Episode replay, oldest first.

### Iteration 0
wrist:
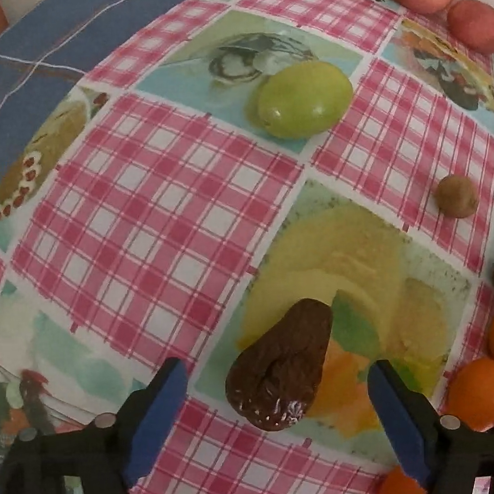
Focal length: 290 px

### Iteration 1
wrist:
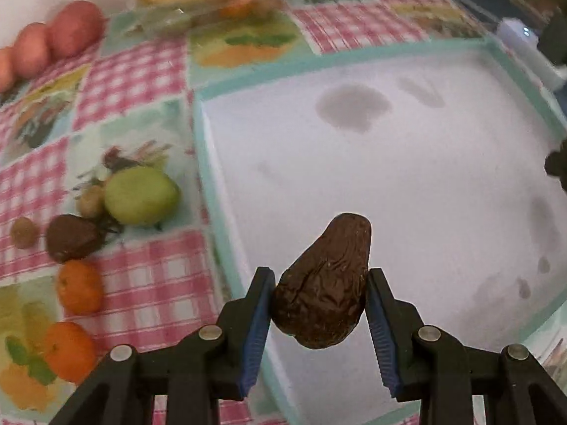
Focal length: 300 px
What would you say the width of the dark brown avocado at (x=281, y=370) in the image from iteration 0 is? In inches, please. approx. 1.1 inches
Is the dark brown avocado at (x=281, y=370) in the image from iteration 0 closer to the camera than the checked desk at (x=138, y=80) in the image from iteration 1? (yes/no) yes
